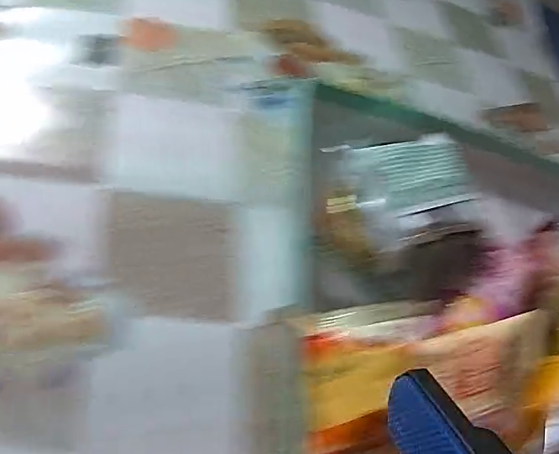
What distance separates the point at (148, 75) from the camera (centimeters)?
27.4 cm
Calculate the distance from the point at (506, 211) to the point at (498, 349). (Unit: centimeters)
17.9 cm
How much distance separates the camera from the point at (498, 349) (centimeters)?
17.8 cm
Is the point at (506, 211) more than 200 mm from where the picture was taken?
yes
